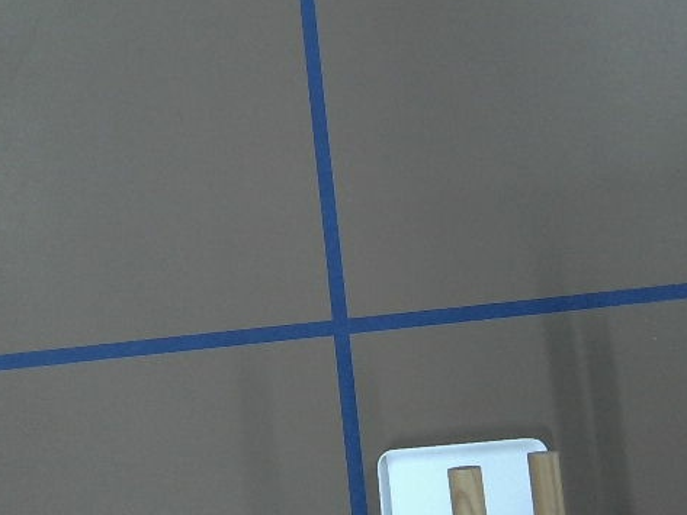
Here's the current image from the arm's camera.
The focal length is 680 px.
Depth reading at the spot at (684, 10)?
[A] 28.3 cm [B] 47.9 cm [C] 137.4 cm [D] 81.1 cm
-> [B] 47.9 cm
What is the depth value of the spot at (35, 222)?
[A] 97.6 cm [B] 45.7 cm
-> [B] 45.7 cm
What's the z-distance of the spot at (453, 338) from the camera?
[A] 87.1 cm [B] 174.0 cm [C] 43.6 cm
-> [C] 43.6 cm
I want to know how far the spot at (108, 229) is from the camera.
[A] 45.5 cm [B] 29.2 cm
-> [A] 45.5 cm
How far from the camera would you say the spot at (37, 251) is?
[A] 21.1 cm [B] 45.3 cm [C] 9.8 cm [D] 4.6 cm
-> [B] 45.3 cm
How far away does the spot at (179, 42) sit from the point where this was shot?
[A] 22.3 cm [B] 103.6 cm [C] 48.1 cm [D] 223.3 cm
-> [C] 48.1 cm
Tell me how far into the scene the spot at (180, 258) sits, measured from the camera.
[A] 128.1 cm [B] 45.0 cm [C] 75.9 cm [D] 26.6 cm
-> [B] 45.0 cm
